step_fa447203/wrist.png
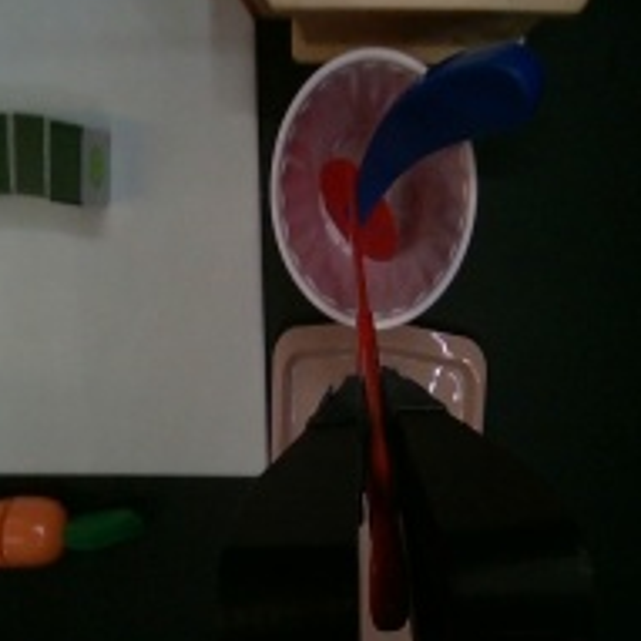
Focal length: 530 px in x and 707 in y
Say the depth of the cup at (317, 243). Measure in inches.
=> 12.1 inches.
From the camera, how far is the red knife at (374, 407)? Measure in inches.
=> 4.8 inches.
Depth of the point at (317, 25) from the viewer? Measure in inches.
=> 11.7 inches.
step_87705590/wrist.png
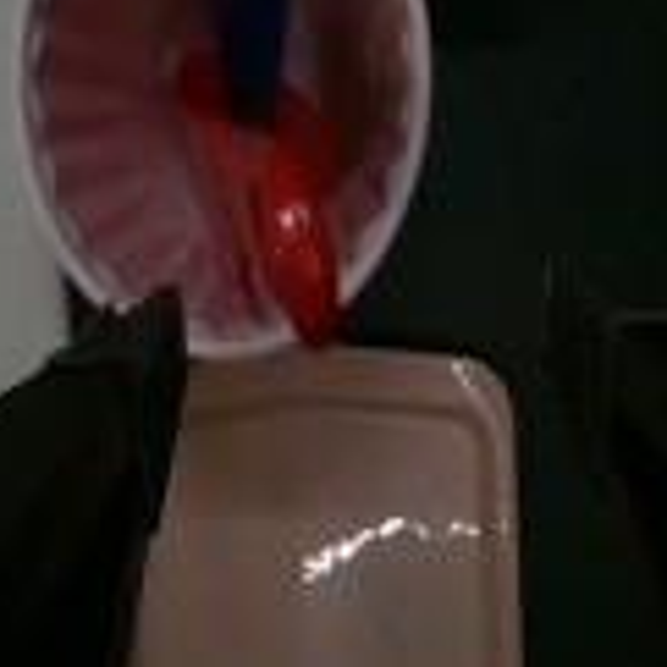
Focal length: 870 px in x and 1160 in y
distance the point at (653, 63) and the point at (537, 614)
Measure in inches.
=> 6.3 inches.
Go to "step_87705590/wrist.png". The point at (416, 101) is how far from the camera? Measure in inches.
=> 8.1 inches.
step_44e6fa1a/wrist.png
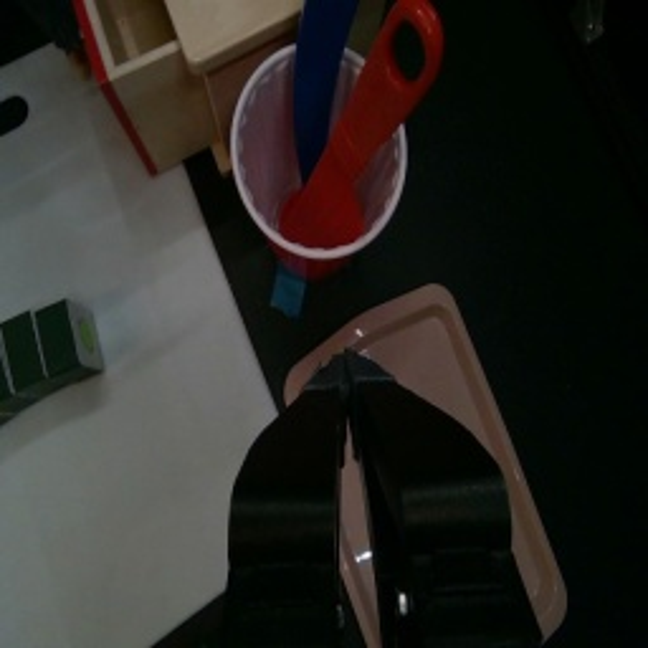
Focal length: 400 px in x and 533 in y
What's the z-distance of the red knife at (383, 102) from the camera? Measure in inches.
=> 6.7 inches.
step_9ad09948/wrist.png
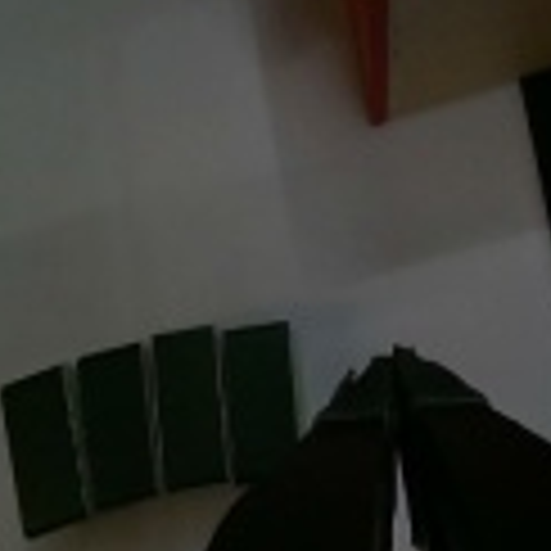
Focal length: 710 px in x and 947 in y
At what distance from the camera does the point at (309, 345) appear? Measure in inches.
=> 10.3 inches.
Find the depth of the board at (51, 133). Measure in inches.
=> 11.0 inches.
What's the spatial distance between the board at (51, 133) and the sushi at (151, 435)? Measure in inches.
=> 4.1 inches.
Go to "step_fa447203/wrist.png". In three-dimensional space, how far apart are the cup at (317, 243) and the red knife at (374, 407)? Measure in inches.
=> 7.6 inches.
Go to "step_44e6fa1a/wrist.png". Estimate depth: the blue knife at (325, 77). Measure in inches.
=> 9.0 inches.
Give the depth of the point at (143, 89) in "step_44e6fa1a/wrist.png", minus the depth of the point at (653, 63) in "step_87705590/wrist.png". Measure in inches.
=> -2.6 inches.
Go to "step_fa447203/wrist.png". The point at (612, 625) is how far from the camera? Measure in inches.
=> 15.6 inches.
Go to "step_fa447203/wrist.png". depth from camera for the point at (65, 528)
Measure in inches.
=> 15.5 inches.
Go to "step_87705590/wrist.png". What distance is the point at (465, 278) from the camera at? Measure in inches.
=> 12.5 inches.
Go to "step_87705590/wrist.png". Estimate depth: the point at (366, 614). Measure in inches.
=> 13.0 inches.
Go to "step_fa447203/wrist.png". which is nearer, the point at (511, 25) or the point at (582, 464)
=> The point at (511, 25).
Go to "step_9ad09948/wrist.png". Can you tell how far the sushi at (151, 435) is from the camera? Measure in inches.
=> 8.9 inches.
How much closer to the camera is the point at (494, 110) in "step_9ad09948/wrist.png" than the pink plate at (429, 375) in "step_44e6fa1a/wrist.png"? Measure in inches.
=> 2.2 inches.
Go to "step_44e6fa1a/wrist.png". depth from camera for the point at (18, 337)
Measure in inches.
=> 10.4 inches.
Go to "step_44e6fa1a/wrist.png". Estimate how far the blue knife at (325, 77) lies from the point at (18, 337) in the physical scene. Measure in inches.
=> 9.4 inches.
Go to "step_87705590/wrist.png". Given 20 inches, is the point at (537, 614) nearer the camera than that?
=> Yes.
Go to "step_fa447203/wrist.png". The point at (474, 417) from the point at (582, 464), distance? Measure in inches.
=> 3.5 inches.
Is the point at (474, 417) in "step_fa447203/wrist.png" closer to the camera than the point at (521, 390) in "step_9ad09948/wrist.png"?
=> No.
